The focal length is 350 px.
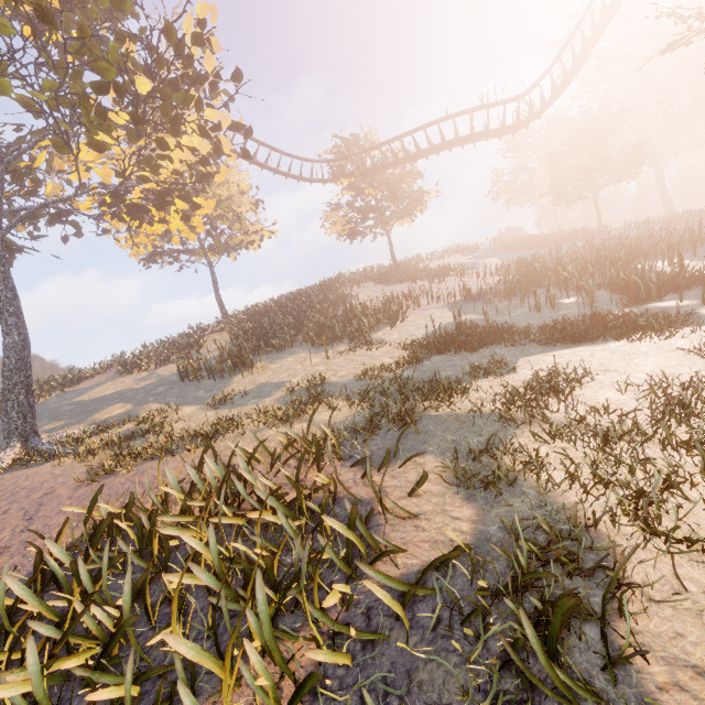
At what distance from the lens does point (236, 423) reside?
886 cm

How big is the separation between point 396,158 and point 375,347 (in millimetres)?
17199

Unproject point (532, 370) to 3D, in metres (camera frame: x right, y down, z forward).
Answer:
(4.26, 0.43, 8.34)

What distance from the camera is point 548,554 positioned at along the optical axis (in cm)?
334

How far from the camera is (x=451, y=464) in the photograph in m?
4.77

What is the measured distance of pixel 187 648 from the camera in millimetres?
2410

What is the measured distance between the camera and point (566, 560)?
3.03 metres

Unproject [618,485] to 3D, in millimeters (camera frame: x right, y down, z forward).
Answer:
(2759, 1377, 3656)

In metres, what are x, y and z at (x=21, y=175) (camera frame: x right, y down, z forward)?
(-13.12, -7.01, 13.97)

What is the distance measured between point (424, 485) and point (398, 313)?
1331cm

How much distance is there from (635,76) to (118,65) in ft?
191

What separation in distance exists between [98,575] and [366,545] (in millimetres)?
3048

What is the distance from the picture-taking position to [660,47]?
3809 centimetres

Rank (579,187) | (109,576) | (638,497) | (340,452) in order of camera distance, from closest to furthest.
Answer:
(638,497) < (109,576) < (340,452) < (579,187)

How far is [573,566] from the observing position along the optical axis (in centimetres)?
291

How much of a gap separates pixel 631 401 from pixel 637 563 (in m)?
3.90

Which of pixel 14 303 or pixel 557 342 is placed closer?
pixel 557 342

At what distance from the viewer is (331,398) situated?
9609 millimetres

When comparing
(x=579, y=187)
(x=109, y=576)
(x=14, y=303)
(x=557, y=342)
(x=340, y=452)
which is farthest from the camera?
(x=579, y=187)

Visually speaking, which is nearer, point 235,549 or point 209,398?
point 235,549

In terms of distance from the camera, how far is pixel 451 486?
186 inches

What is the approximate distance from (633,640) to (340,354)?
12.1 meters

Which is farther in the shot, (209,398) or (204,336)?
(204,336)
